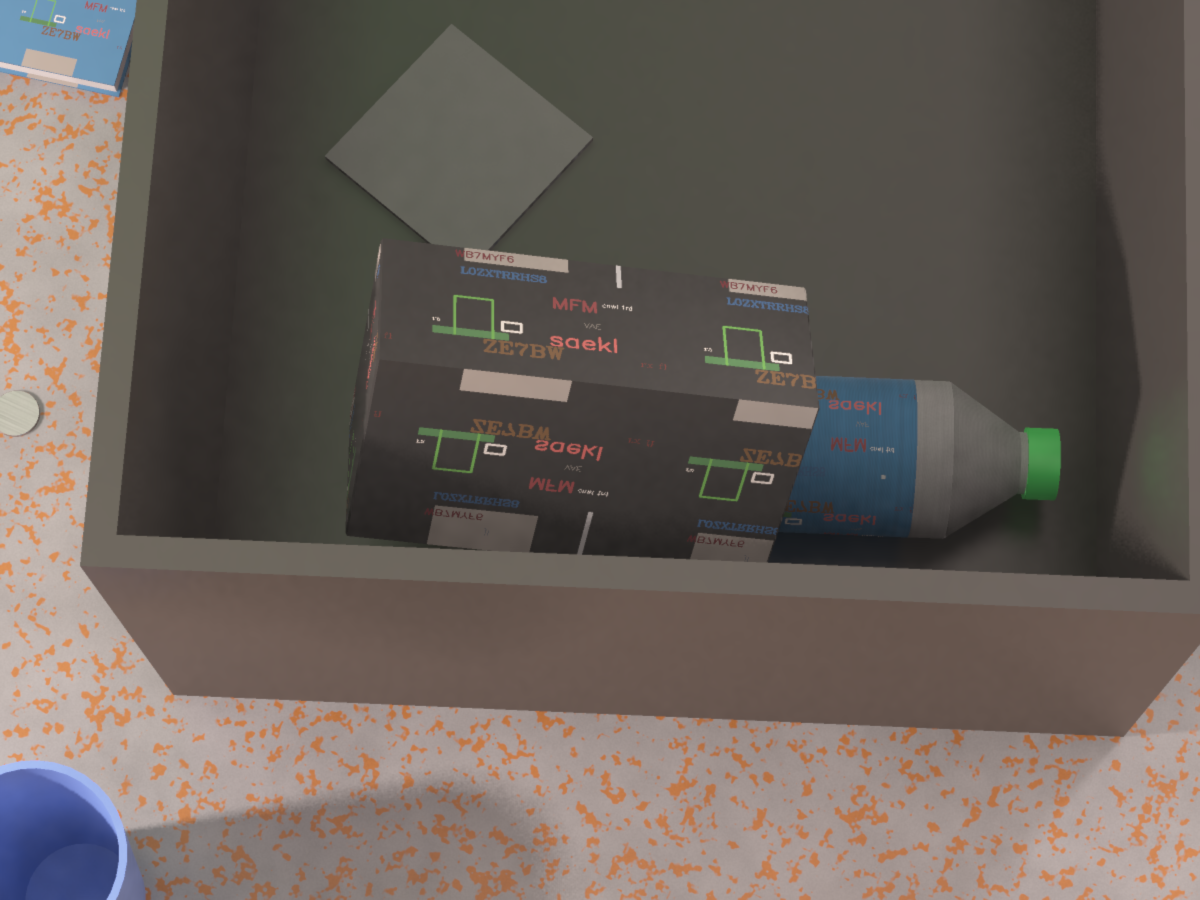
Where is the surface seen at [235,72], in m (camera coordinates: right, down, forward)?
(-0.157, -0.162, 1.270)

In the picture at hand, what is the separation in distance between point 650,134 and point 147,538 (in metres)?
0.37

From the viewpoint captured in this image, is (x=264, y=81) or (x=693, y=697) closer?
(x=693, y=697)

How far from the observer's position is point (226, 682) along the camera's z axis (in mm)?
1218

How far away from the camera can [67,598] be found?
4.135ft

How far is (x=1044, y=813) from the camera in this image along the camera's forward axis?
1229mm

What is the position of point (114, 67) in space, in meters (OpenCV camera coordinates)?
(-0.216, -0.170, 1.316)

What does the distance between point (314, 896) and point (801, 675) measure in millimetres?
230

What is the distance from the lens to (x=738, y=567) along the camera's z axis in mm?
1034

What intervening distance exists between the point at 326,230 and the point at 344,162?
0.03 metres

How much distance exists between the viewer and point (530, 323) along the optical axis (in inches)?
43.14

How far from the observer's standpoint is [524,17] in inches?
52.44

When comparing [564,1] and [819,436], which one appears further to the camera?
[564,1]

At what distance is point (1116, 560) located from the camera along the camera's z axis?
120.1cm

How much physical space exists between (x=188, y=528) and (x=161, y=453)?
0.253 feet

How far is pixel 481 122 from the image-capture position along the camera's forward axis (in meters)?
1.31

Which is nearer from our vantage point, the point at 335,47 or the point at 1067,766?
the point at 1067,766
